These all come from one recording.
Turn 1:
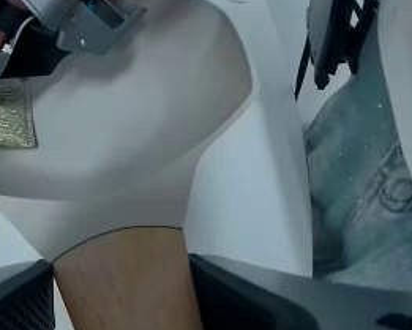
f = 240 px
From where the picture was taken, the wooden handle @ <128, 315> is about 0.07 meters away.
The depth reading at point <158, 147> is 0.22 meters.
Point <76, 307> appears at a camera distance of 0.07 meters.
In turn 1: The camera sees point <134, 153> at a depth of 0.21 meters.
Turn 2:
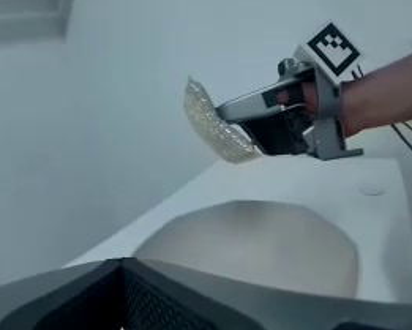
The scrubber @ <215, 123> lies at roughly 0.29 meters from the camera.
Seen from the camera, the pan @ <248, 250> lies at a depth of 0.44 meters.
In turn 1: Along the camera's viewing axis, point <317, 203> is 0.24 meters out.
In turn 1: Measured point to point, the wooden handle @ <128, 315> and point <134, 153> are 0.16 meters apart.
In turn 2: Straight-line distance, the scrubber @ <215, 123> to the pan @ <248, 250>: 0.26 meters.
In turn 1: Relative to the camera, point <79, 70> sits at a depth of 0.24 meters.
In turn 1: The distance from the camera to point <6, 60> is 0.11 meters.
